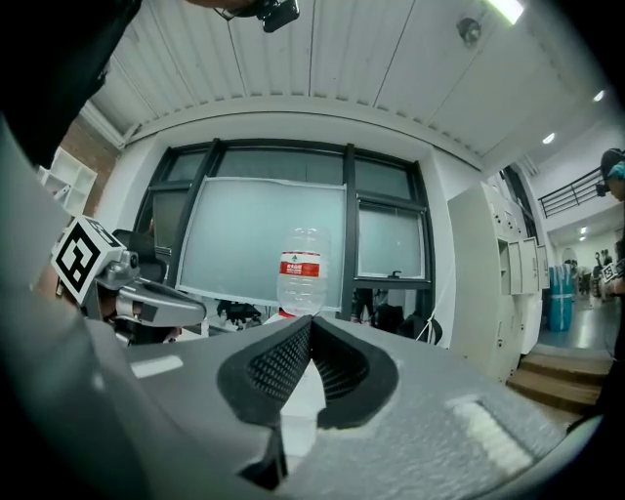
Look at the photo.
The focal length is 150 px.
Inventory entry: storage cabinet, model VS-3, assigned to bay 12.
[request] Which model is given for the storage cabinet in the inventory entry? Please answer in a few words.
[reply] Model VS-3
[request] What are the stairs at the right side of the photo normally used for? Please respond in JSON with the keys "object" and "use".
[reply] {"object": "stairs", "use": "walking up or down between different floor levels"}
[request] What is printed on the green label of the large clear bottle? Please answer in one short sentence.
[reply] The label on the bottle is red and white rather than green, and its print is too small to read with certainty.
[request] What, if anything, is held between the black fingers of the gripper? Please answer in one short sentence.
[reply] The gripper does not appear to be holding anything.
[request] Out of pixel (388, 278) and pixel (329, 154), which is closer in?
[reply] Pixel (388, 278).
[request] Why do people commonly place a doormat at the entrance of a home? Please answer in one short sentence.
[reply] A doormat allows people to wipe dirt and moisture from their shoes before they enter.
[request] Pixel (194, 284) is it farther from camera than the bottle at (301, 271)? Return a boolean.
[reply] True
